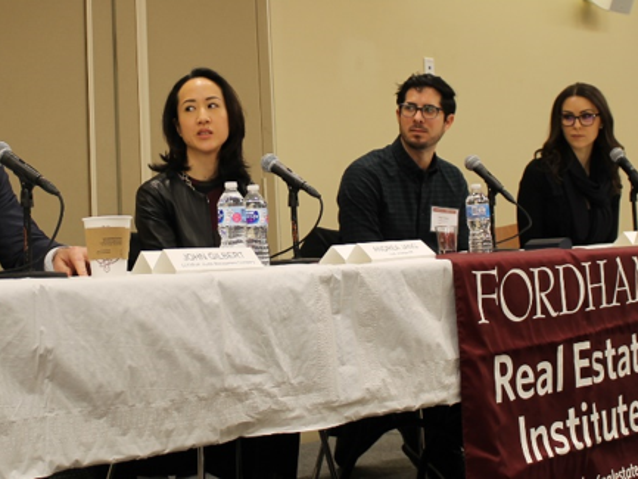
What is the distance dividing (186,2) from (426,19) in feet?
4.42

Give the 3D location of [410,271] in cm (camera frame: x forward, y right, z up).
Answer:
(160, 17, -6)

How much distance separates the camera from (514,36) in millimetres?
4714

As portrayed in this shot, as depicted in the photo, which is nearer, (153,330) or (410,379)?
(153,330)

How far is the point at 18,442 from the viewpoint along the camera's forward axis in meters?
1.12

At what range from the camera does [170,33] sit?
11.3 feet

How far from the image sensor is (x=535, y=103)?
481 cm

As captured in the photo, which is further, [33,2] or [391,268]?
[33,2]

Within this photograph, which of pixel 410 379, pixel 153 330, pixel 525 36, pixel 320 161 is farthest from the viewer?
pixel 525 36

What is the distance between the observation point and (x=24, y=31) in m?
3.06

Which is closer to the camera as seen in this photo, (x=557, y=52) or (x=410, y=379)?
(x=410, y=379)

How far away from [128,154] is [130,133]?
0.27 ft

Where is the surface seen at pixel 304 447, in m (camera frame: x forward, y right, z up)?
(3.61, -0.06, -0.87)

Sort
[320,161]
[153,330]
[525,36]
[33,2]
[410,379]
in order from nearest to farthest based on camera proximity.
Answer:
[153,330] < [410,379] < [33,2] < [320,161] < [525,36]

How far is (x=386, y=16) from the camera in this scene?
163 inches

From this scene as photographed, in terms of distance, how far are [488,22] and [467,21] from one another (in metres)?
0.15

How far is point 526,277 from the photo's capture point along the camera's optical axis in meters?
1.77

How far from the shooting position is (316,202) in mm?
3900

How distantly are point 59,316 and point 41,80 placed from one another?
2.15m

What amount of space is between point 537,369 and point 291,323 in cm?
59

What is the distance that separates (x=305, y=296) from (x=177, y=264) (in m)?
0.22

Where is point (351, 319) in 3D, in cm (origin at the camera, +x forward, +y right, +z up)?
(150, 6, -14)

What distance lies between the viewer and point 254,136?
3.65 metres
